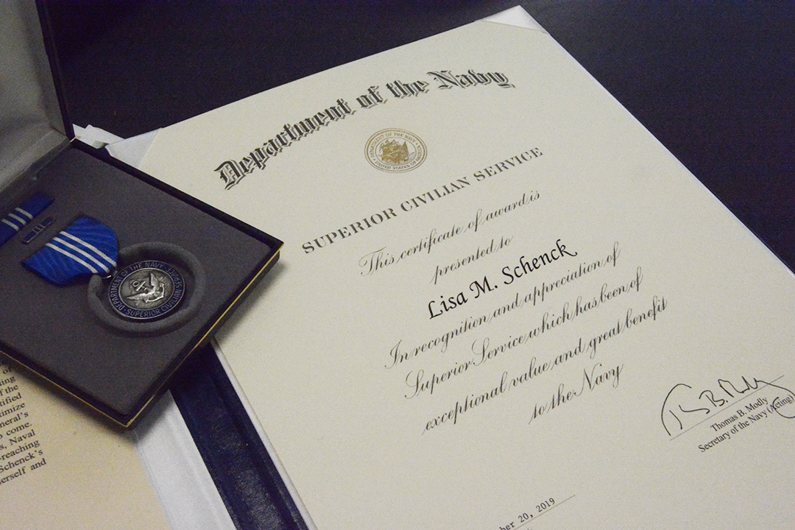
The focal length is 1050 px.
(1) Looking at the picture, what's the actual width of the medal near column 100, row 261? Answer in centimetres. Just the number.
Solution: 3.2
(2) I'm wondering whether the silver medal disc is less wide than 1.4cm.
Solution: Nope.
(3) How far does the camera sit from the medal near column 100, row 261? Answer in centimetres. Just the number.
Solution: 41.6
(4) Estimate the true distance between the silver medal disc near column 146, row 290 and the blue and white striped ribbon near column 76, row 252. Answer in centimetres. Just the number.
Solution: 3.2
